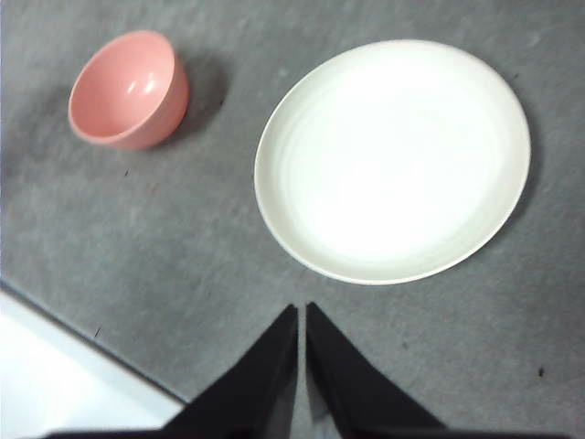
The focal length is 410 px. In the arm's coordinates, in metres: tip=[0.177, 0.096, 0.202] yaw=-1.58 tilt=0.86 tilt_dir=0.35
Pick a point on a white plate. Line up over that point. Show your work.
White plate: pixel (393, 155)
Going straight down, the gripper lands at: (400, 365)
Gap right in the image: about 0.011 m
Gap up in the image: about 0.155 m
Image right, in the arm's axes = (cos(yaw), sin(yaw)) = (cos(-1.58), sin(-1.58)) = (-0.009, -1.000)
Image up, in the arm's axes = (-sin(yaw), cos(yaw)) = (1.000, -0.009)
Move = gap right * image right + gap up * image up = 0.011 * (-0.009, -1.000) + 0.155 * (1.000, -0.009) = (0.155, -0.012) m
Target = tip + move = (0.177, 0.096) + (0.155, -0.012) = (0.332, 0.084) m
Distance to move = sqrt(0.155^2 + (-0.012)^2) = 0.155 m
Lined up already (within 0.02 m)? 0.155 >= 0.02, so no
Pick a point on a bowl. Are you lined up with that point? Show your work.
Bowl: pixel (129, 98)
Going straight down, the gripper lands at: (400, 365)
Gap right in the image: about -0.244 m
Gap up in the image: about 0.262 m
Image right, in the arm's axes = (cos(yaw), sin(yaw)) = (cos(-1.58), sin(-1.58)) = (-0.009, -1.000)
Image up, in the arm's axes = (-sin(yaw), cos(yaw)) = (1.000, -0.009)
Move = gap right * image right + gap up * image up = -0.244 * (-0.009, -1.000) + 0.262 * (1.000, -0.009) = (0.264, 0.242) m
Target = tip + move = (0.177, 0.096) + (0.264, 0.242) = (0.441, 0.338) m
Distance to move = sqrt(0.264^2 + 0.242^2) = 0.358 m
Lined up (within 0.02 m)? 0.358 >= 0.02, so no
